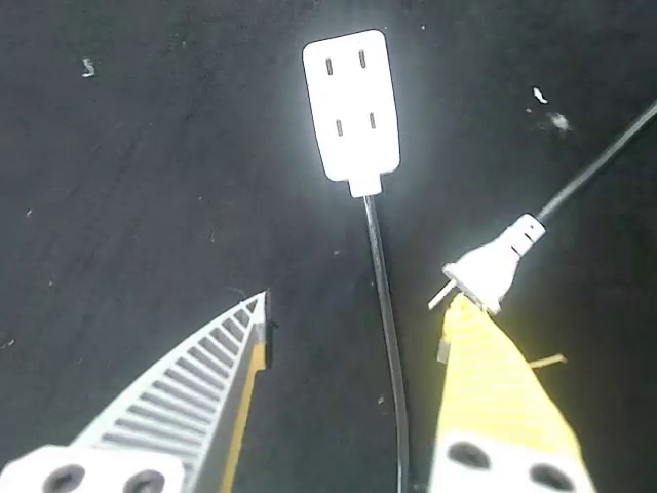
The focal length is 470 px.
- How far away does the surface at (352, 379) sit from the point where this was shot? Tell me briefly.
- The surface at (352, 379) is at a depth of 187 millimetres.
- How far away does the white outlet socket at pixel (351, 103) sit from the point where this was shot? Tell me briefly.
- The white outlet socket at pixel (351, 103) is at a depth of 156 millimetres.
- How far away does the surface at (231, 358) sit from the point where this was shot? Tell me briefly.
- The surface at (231, 358) is at a depth of 101 millimetres.
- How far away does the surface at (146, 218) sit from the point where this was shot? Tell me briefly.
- The surface at (146, 218) is at a depth of 192 millimetres.
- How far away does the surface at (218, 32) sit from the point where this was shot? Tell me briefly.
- The surface at (218, 32) is at a depth of 179 millimetres.
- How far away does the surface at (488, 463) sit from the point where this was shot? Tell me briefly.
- The surface at (488, 463) is at a depth of 73 millimetres.
